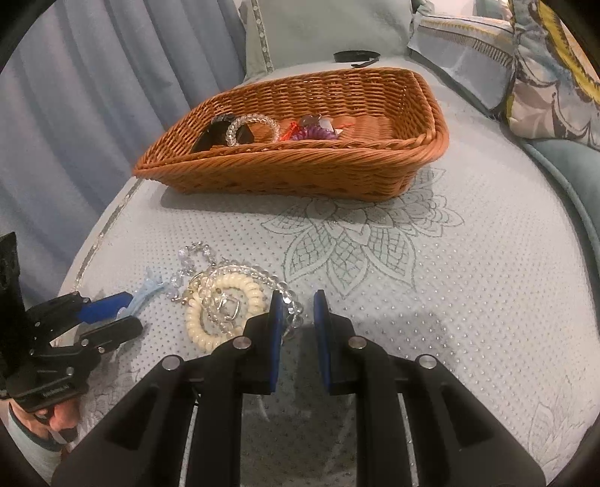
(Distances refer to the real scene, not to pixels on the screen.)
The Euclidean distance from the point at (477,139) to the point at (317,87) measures 21.0 centimetres.
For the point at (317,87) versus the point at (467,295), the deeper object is the point at (317,87).
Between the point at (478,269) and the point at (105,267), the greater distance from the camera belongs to the point at (105,267).
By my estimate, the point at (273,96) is 25.8 centimetres from the camera.
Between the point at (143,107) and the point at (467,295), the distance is 78.7 centimetres.
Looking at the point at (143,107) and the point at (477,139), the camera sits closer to the point at (477,139).
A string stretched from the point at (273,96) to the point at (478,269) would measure 29.4 centimetres.
